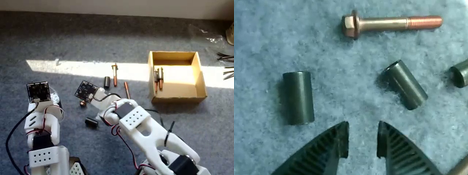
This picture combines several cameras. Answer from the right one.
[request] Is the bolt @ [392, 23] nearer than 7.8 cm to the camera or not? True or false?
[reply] false
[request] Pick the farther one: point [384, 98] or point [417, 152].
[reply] point [384, 98]
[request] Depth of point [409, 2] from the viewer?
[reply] 16.7 cm
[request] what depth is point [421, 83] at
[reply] 16.8 cm
